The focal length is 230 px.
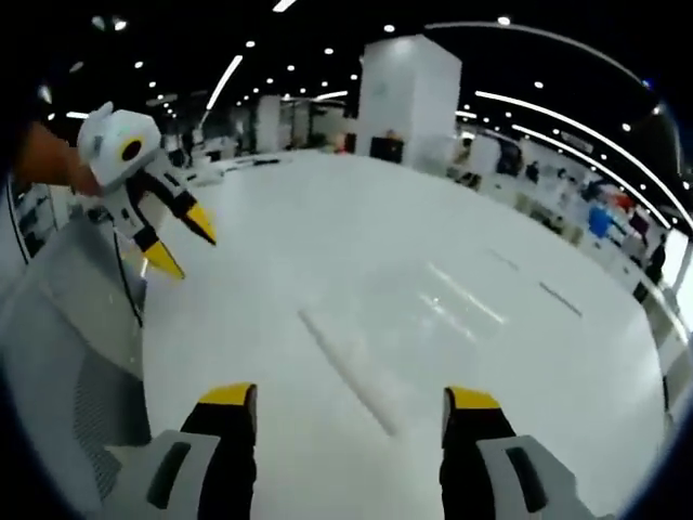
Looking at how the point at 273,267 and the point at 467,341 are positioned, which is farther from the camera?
the point at 273,267

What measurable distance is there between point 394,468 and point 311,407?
0.080 metres

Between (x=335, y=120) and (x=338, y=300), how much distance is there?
5376mm

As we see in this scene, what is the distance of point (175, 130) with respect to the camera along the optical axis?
3.165m

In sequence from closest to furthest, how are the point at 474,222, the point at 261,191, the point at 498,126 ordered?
the point at 474,222 → the point at 261,191 → the point at 498,126

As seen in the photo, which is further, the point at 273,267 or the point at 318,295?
the point at 273,267

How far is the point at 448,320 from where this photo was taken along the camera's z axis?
0.245 m

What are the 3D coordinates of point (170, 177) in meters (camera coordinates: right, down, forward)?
(-0.184, -0.104, 0.169)

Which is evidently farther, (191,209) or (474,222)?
(474,222)

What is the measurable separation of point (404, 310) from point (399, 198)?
1.489 ft

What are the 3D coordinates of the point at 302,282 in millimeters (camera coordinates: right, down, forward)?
(-55, 7, 281)

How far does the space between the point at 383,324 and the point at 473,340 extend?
0.345 feet

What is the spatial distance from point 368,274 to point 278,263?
0.125 metres

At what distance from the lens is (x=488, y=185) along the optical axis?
1.796m

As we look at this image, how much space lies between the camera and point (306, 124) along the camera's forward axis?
4.431 m

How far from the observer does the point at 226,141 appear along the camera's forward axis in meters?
3.767

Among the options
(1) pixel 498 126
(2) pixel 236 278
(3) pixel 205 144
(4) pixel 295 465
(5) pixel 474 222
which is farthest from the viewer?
(3) pixel 205 144

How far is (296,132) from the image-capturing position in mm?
4481

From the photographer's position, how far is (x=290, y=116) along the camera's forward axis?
4.243 meters

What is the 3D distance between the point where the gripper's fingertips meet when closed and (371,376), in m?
0.065

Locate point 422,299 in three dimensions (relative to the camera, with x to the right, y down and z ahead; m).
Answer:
(0.093, 0.028, 0.272)

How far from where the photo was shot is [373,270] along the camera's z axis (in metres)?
0.314

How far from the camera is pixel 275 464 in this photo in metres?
0.114

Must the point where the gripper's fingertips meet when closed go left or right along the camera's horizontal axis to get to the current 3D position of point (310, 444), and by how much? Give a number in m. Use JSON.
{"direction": "left", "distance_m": 0.038}

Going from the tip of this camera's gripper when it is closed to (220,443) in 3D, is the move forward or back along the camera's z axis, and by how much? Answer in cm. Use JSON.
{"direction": "back", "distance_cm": 7.5}

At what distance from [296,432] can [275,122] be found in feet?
18.709

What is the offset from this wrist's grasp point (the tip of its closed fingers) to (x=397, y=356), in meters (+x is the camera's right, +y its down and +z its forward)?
(0.036, 0.020, 0.074)
